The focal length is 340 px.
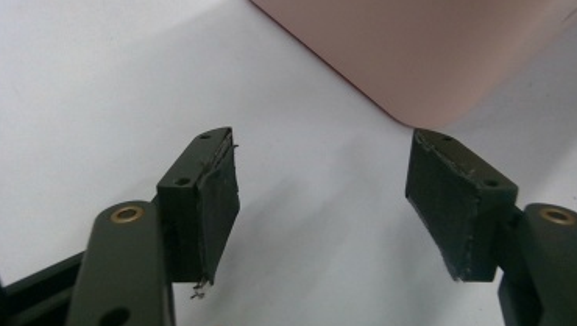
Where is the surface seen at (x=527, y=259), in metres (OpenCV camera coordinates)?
(0.046, 0.019, 0.063)

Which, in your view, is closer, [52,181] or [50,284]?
[50,284]

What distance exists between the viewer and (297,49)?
0.561 ft

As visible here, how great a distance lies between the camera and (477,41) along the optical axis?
106 mm

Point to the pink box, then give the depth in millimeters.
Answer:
(429,35), 114 millimeters

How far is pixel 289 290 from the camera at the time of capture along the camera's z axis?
0.112 meters

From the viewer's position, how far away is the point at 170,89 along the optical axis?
15.3cm

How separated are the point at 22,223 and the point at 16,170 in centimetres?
2.3

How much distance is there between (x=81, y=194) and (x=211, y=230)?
7.1cm

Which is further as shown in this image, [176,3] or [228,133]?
[176,3]

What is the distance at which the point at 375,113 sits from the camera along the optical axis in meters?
0.152

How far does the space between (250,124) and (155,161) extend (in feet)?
0.134

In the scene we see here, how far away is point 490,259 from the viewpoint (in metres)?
0.077

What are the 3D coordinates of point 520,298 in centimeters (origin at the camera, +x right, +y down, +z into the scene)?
(4.6, 2.7, 6.5)

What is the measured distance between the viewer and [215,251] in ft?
0.285

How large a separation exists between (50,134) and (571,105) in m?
0.238

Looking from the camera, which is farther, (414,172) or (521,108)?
(521,108)

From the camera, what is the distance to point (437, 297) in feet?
0.370
